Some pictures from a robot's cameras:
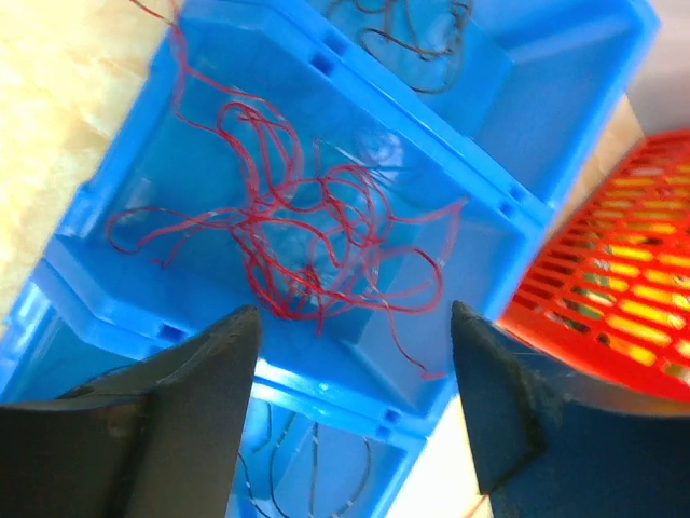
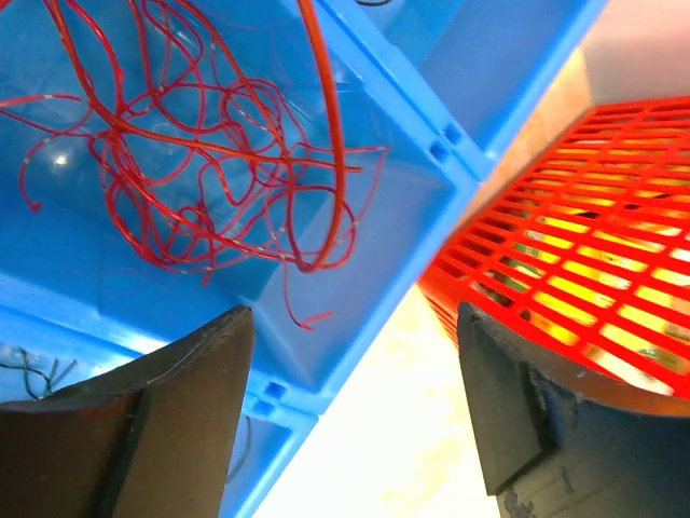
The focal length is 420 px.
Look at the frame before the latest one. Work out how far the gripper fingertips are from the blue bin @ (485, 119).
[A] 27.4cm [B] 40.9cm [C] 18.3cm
A
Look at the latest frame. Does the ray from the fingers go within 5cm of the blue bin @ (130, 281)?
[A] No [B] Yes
A
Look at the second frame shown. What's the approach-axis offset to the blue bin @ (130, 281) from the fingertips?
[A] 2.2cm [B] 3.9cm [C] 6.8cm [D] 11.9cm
B
